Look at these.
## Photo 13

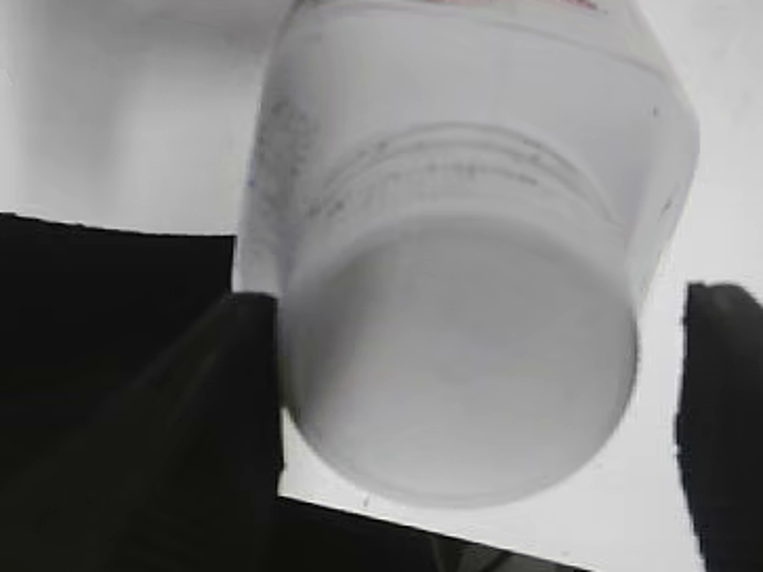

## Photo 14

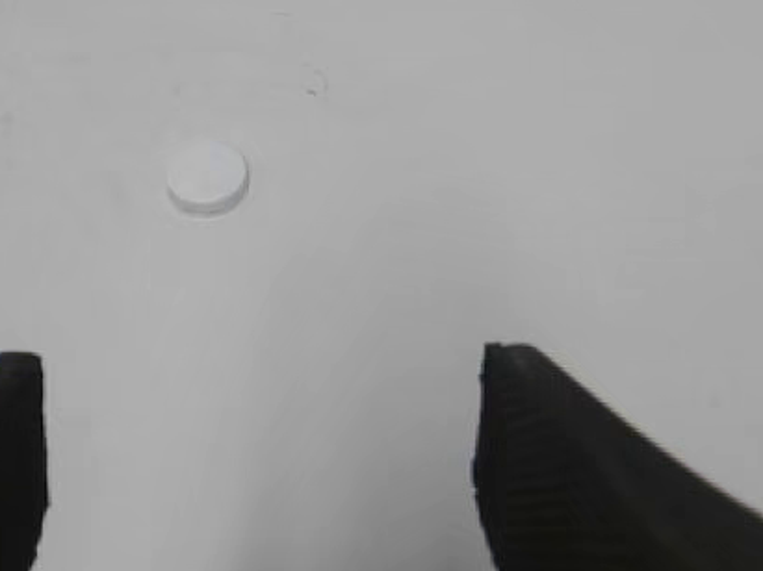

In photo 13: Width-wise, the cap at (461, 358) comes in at 3.7 cm.
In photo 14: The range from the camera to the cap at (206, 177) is 43.3 cm.
